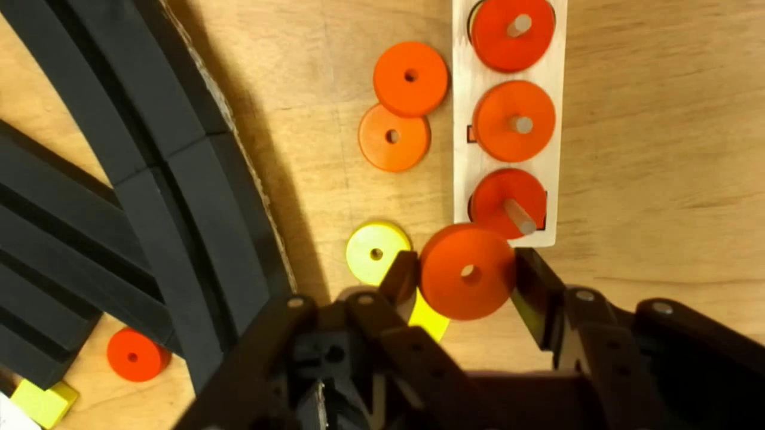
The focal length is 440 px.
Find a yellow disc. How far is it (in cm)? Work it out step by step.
Position in the image: (374, 239)
Opposite edges: (353, 274), (395, 225)
Apparent size = sqrt((395 - 353)^2 + (274 - 225)^2) = 65 px
Real size ≈ 3.7 cm
Distance = focal length * real size / apparent size = 440 * 3.7 / 65 = 25.0 cm
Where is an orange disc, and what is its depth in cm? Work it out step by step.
Position in the image: (450, 283)
Opposite edges: (467, 223), (467, 319)
Apparent size = 319 - 223 = 96 px
Real size ≈ 3.5 cm
Distance = focal length * real size / apparent size = 440 * 3.5 / 96 = 16.0 cm
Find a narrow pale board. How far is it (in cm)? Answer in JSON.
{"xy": [464, 166], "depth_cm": 22.7}
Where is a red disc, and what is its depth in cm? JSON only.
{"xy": [493, 200], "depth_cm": 22.0}
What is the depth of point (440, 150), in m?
0.239
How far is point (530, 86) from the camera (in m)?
0.197
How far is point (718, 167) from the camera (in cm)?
22.9
